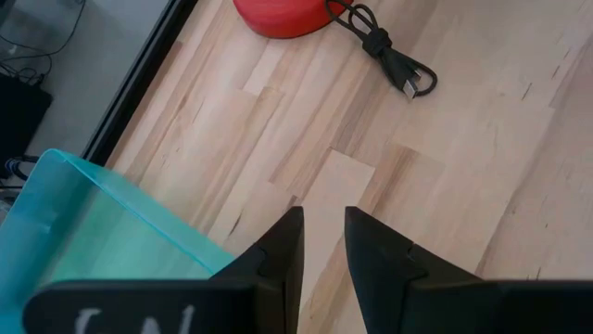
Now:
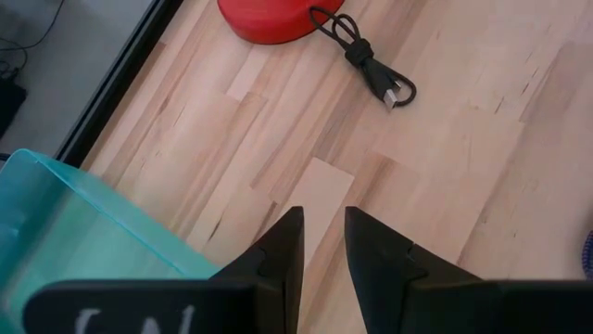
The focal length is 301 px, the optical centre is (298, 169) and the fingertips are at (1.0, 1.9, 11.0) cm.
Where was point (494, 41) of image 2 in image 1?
[521, 23]
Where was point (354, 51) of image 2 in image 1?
[371, 41]
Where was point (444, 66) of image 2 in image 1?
[466, 52]
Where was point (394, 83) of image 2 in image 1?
[413, 73]
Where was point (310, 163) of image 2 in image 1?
[329, 156]
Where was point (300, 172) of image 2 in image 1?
[319, 165]
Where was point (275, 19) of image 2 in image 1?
[291, 13]
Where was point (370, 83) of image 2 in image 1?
[389, 73]
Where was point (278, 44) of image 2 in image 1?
[294, 37]
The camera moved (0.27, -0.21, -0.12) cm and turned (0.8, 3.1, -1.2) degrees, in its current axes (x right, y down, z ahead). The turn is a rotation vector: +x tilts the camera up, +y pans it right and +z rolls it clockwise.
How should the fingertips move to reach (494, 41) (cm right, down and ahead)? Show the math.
In image 1: (521, 23)
Lens distortion: small
With the camera's turn undone = (521, 23) rotated by (-0.8, -3.1, 1.2) degrees = (498, 38)
Disparity in x = 498 - 494 = 4 px, too small to triangulate
Estimated depth ~ 24.2 cm
Right of the camera ~ 15.9 cm
Down from the camera ~ -10.5 cm
Offset = (right, down, depth) - fingertips = (15.9, -10.5, 24.2) - (1.0, 1.9, 11.0) = (14.9, -12.4, 13.2) cm
Between the fingers? no
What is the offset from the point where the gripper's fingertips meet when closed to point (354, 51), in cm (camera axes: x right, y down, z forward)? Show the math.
In image 1: (371, 41)
Lens distortion: small
With the camera's turn undone = (371, 41) rotated by (-0.8, -3.1, 1.2) degrees = (356, 49)
Disparity in x = 356 - 354 = 2 px, too small to triangulate
Estimated depth ~ 26.2 cm
Right of the camera = (x - centre x) * depth / focal length = (354 - 298) * 26.2 / 301 = 4.9 cm
Down from the camera = (y - centre y) * depth / focal length = (51 - 169) * 26.2 / 301 = -10.3 cm
Offset = (right, down, depth) - fingertips = (4.9, -10.3, 26.2) - (1.0, 1.9, 11.0) = (3.9, -12.2, 15.2) cm
Between the fingers? no
